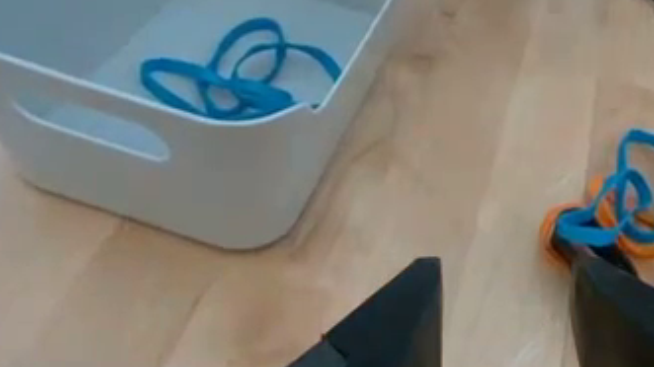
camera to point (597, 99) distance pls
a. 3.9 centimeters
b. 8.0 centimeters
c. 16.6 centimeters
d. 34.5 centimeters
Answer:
d
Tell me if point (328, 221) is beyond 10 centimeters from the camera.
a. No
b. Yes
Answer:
b
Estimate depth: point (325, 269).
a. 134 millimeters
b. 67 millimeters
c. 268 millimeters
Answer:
c
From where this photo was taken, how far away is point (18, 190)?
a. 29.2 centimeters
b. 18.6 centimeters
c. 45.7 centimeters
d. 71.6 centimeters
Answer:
a
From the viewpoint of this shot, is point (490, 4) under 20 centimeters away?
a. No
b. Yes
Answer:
a
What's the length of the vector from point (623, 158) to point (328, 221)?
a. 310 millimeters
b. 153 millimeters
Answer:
b
